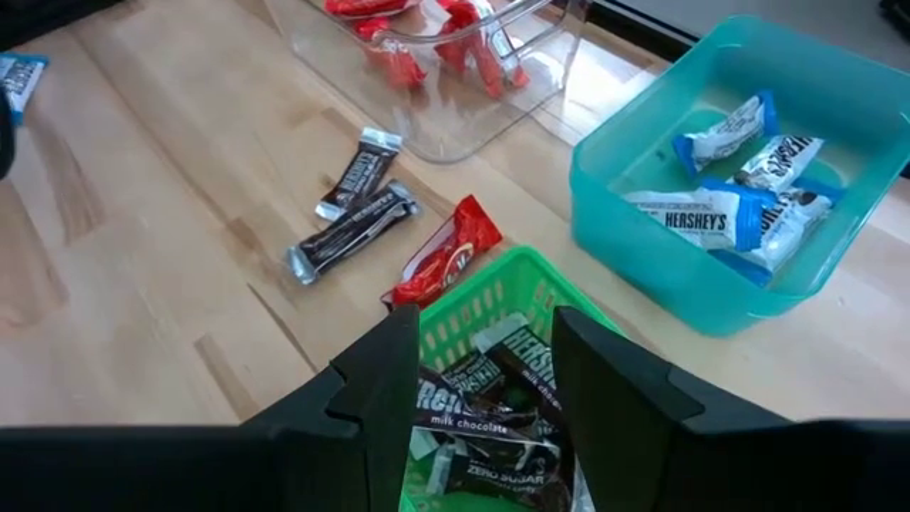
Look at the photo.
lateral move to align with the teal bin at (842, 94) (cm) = 22.7 right
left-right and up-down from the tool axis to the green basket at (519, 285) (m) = 0.023 right / 0.043 down
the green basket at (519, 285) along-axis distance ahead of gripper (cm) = 12.0
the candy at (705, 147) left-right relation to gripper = right
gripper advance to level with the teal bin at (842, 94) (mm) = 203
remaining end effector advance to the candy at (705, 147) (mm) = 202
